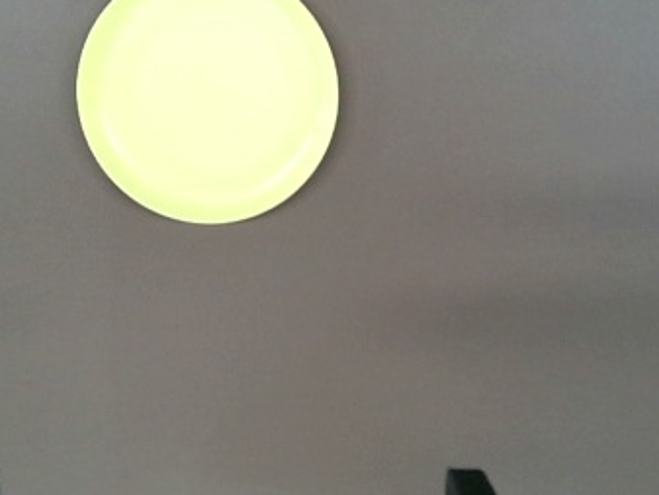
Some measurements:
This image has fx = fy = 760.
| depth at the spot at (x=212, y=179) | 21.8in. |
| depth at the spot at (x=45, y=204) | 21.9in. |
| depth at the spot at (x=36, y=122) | 21.2in. |
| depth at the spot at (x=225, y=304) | 23.1in. |
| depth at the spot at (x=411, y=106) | 21.8in. |
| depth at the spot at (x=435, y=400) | 24.4in. |
